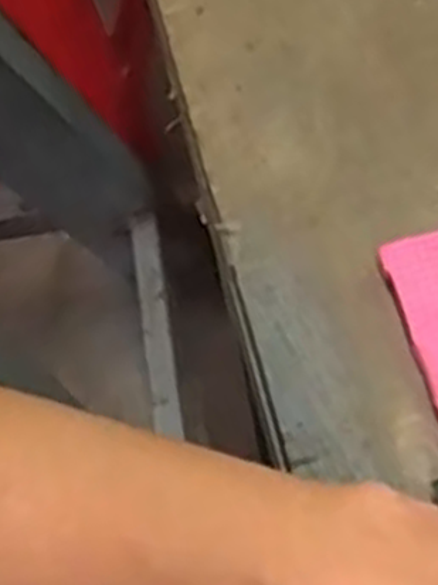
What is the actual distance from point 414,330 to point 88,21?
81.9 centimetres

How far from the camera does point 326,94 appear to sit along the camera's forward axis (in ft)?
1.52

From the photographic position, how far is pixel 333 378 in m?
0.41

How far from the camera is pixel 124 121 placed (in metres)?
1.24

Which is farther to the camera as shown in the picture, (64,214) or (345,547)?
(64,214)

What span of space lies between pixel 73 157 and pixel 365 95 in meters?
0.53

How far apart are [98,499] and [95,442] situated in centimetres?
1.9

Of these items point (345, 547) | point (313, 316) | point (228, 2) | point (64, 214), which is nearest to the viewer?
point (345, 547)

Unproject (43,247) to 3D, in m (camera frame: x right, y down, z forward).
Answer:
(-0.206, -0.054, 1.266)

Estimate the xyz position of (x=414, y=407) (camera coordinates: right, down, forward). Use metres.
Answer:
(0.074, 0.043, 0.398)

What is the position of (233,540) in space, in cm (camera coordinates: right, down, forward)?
(0.4, 7.2, 31.3)

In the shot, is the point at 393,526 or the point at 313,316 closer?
the point at 393,526

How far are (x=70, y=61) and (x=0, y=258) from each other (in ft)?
0.84

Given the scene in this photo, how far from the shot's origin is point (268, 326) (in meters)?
0.42

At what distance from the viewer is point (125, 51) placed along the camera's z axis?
1.18 m

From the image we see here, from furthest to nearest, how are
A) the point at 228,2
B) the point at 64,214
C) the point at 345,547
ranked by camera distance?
the point at 64,214
the point at 228,2
the point at 345,547

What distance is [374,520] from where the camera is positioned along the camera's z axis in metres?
0.31

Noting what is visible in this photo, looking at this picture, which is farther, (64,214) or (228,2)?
(64,214)

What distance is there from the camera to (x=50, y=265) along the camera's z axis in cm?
127.1

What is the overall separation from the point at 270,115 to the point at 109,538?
212 mm

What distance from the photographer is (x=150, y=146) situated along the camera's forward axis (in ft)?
4.01

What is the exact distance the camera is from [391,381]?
1.325 feet
